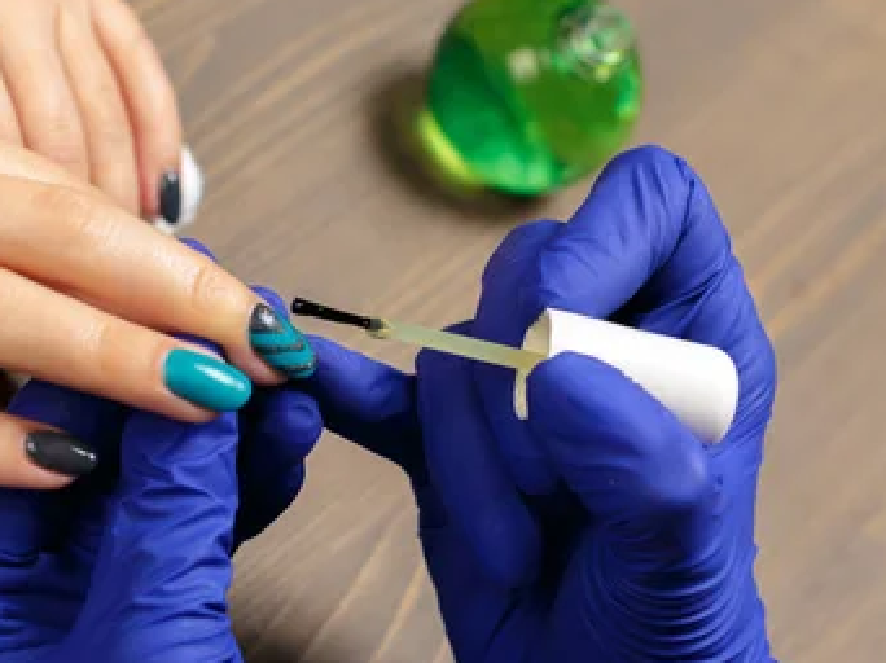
How long is the nail polish applicator at (584, 335) from one end to the other? Round it.
7 centimeters

How wide must the gripper open to fit around the green glass bottle at (532, 89)? Round it.
4 centimeters

Distance of the nail polish applicator at (584, 335) relative to the green glass bottle at (532, 89)? Round it.
10 centimeters

What's the z-distance of the nail polish applicator at (584, 335) from the camera? Round it.
30 centimeters

